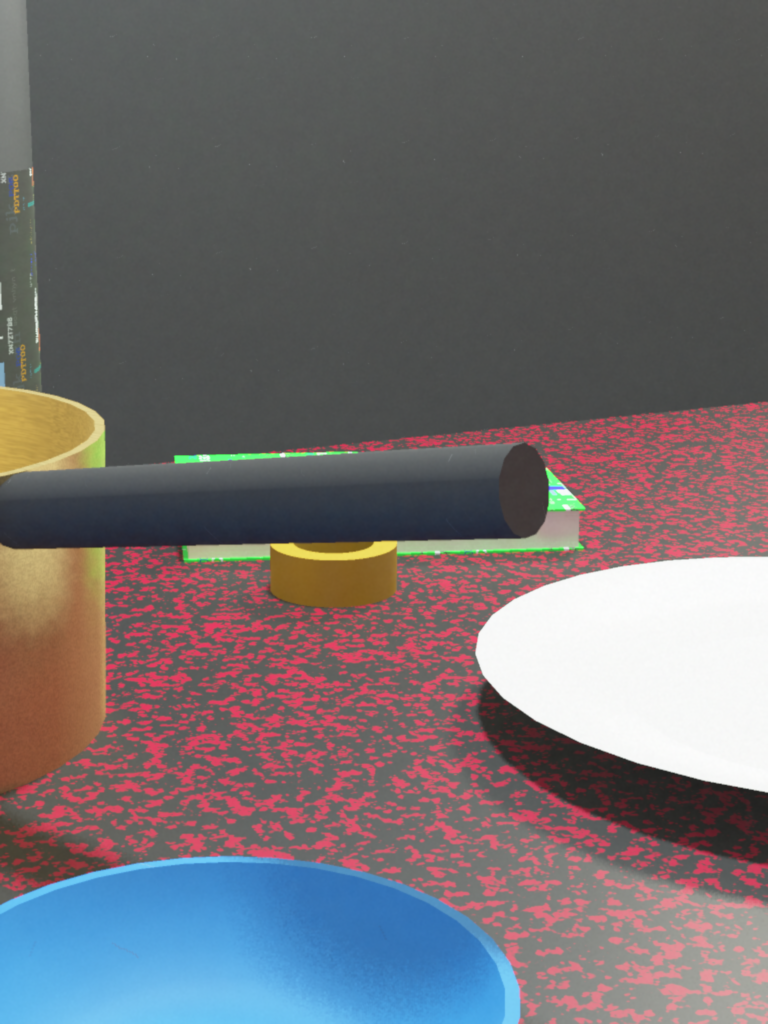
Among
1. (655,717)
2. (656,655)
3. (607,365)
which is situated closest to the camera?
(655,717)

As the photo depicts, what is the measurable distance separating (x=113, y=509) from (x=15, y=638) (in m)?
0.068

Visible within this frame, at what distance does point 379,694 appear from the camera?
620mm

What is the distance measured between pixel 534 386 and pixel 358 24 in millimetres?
279

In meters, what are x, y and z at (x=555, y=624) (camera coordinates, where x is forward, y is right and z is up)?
(0.648, 0.060, -0.040)

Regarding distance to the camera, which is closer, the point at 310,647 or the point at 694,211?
the point at 310,647

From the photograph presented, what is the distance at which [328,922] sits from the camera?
1.404 ft

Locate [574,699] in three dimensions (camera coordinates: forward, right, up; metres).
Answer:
(0.585, 0.060, -0.059)

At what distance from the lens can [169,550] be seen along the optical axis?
0.787m

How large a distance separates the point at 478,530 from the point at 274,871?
0.094m

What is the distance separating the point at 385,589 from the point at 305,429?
501 mm

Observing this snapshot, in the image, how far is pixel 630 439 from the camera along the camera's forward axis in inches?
39.59

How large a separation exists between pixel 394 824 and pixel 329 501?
0.120 m

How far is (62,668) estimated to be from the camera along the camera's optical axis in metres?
0.551

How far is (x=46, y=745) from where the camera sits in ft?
1.805

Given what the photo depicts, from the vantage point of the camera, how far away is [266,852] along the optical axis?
50.2cm

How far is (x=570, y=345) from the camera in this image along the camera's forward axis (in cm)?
129.1

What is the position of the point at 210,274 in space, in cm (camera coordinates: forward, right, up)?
(115.8, -10.9, 14.9)

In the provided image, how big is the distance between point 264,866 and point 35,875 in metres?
0.082

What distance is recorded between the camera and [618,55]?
125.4cm

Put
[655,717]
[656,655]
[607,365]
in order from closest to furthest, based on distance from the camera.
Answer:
1. [655,717]
2. [656,655]
3. [607,365]

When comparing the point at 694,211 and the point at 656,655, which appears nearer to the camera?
the point at 656,655

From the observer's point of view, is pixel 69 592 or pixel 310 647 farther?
pixel 310 647
